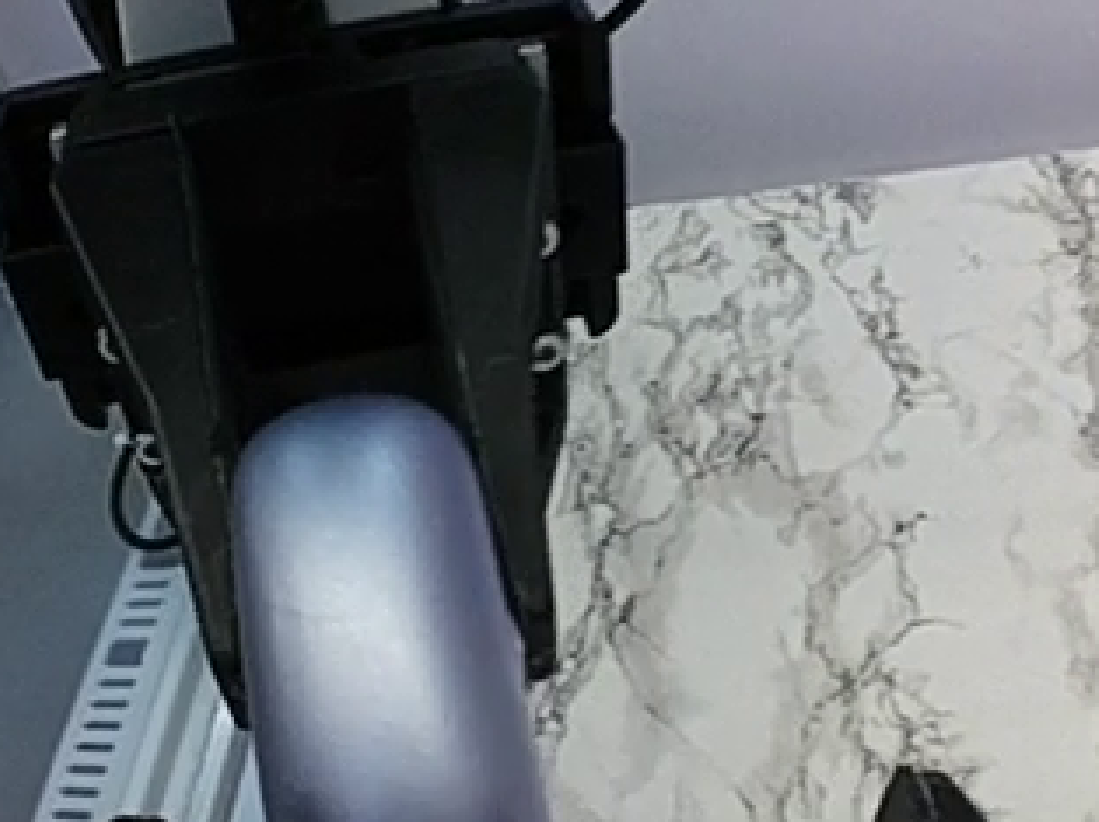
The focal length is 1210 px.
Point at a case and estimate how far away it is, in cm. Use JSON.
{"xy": [390, 687], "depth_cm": 10.3}
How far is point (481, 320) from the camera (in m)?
0.15
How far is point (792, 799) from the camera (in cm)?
36.9
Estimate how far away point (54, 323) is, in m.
0.18
